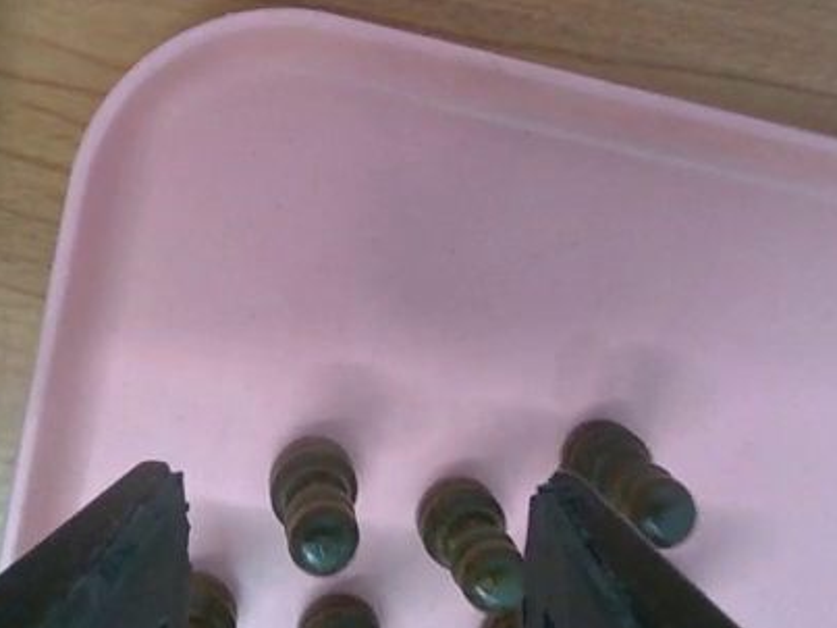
Question: Could you tell me how far to the left or right the dark brown pawn near (x=460, y=518) is from the fingers?
Answer: 1.6 centimetres to the right

Question: How far does the camera sit from the dark brown pawn near (x=460, y=518)?
Answer: roughly 13.8 centimetres

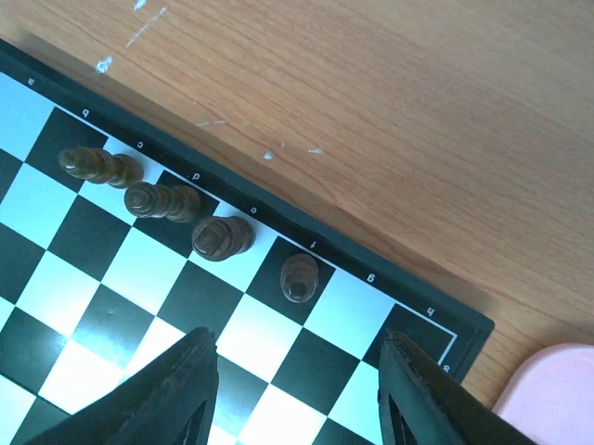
Question: Could you tell me how far to the left or right the board near (x=104, y=286) is from the fingers?
Answer: 9.5 centimetres to the left

Question: How far does the camera sit from the pink tray near (x=548, y=399)?
Answer: roughly 18.0 centimetres

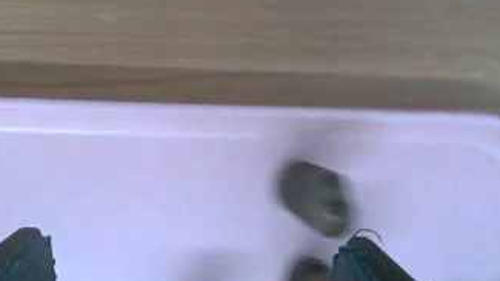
Question: Could you tell me how far to the left or right the pink tray near (x=154, y=195) is from the fingers?
Answer: 1.3 centimetres to the left

Question: How far does the camera sit from the pink tray near (x=154, y=195)?
Answer: roughly 18.1 centimetres

